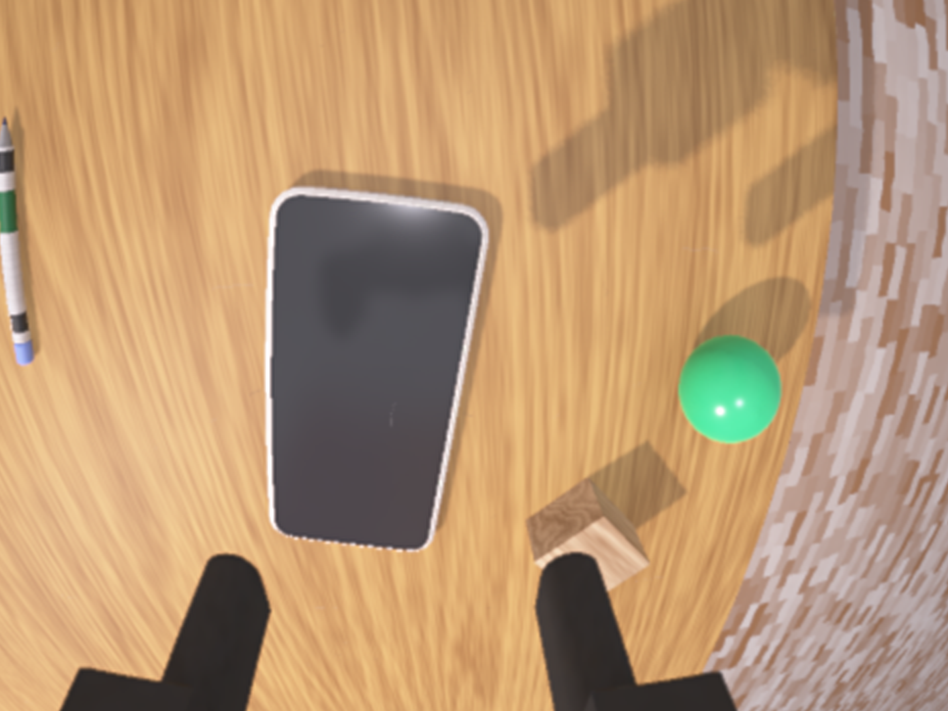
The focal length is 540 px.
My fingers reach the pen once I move 15.5 cm to the left, 7.0 cm up and 8.9 cm forward.
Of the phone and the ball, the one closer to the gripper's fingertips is the phone.
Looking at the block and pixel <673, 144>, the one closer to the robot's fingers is the block.
